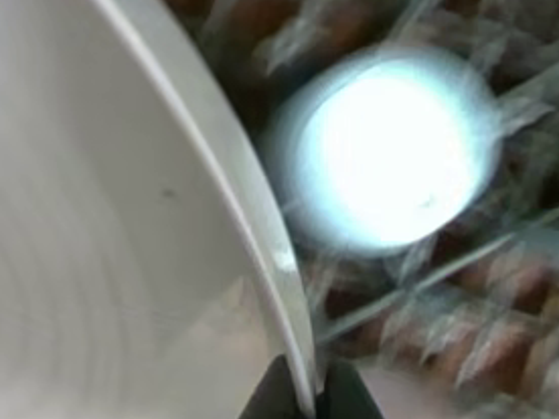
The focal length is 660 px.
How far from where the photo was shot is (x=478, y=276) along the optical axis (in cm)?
29.5

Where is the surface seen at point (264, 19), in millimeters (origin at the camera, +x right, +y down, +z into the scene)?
(-7, -87, 293)

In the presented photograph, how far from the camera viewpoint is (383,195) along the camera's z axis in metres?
0.19

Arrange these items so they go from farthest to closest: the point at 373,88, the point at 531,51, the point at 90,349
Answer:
1. the point at 531,51
2. the point at 373,88
3. the point at 90,349

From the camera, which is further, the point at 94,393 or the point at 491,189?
the point at 491,189

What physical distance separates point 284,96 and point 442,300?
0.382ft

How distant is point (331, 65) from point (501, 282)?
124 millimetres

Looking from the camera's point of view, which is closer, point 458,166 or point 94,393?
point 94,393

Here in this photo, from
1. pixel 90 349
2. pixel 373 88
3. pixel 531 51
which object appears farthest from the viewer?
pixel 531 51

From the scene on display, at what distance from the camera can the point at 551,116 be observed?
0.932 feet

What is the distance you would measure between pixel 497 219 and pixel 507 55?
0.07 metres

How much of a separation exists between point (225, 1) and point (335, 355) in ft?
0.55

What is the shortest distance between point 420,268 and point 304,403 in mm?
220

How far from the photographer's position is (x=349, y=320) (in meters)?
0.30

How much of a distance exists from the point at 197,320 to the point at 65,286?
0.02 m

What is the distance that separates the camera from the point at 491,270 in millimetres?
295

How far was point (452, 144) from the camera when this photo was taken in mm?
192

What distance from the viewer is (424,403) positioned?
0.26 meters

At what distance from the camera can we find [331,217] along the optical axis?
0.657 ft

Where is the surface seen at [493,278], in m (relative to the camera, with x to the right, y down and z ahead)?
(0.096, 0.031, 0.295)

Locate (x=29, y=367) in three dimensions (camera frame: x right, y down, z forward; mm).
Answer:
(-46, 29, 127)

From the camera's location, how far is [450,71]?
19.1cm

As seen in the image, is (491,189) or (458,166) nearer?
(458,166)
